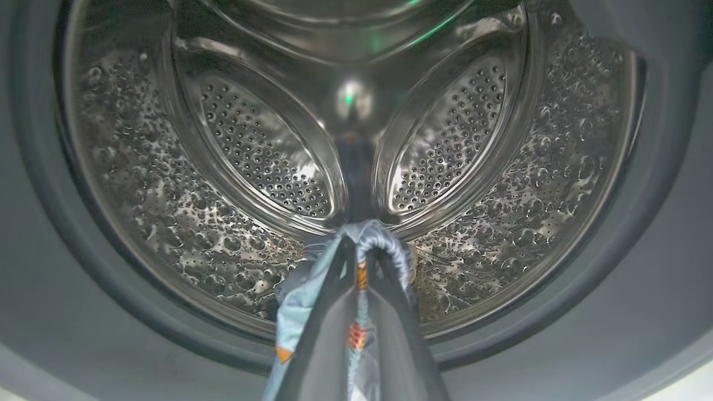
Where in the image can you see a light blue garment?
(385,239)

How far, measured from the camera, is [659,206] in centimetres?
15.2

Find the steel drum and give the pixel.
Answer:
[251, 140]
